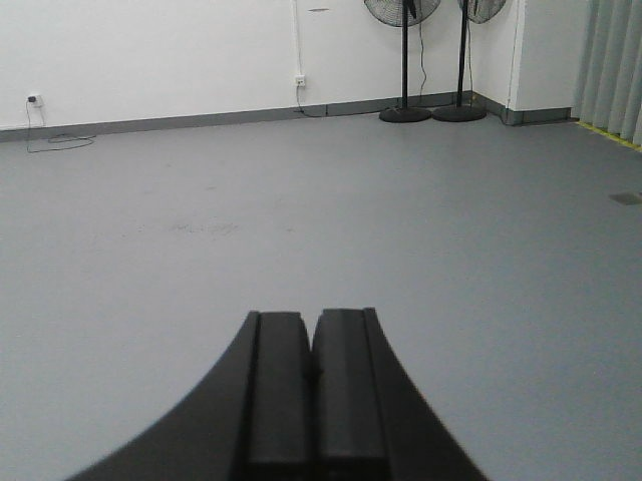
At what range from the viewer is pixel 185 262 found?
193.5 centimetres

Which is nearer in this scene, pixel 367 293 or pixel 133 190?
pixel 367 293

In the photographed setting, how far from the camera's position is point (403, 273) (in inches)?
69.59

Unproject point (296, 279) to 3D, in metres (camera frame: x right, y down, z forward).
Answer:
(-0.047, 0.219, 1.780)

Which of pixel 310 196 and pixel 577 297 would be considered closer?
pixel 577 297

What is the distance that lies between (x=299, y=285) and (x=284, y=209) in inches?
25.45

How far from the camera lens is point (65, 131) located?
3746 millimetres

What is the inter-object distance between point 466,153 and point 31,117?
10.147 feet

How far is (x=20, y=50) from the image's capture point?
3487mm

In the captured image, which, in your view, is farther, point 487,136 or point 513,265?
point 487,136

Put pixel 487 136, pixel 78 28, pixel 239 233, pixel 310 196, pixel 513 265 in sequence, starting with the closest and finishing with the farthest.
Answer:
pixel 513 265 → pixel 239 233 → pixel 310 196 → pixel 487 136 → pixel 78 28

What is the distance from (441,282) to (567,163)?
1.349 meters

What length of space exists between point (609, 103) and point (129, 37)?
3112 millimetres

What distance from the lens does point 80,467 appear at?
110.9cm

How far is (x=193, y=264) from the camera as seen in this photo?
6.308 ft

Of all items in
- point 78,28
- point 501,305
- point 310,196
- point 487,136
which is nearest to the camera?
point 501,305

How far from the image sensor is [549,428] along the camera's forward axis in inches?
45.21

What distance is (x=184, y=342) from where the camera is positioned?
1.504 metres

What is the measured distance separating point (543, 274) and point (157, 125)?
2.976 m

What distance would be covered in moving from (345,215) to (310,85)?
5.929 ft

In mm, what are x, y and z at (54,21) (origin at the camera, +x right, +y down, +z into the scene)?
(-1747, -1353, 3422)

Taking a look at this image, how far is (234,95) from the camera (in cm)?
371.9

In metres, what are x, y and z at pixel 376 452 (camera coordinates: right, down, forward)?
(0.012, 0.043, 0.091)
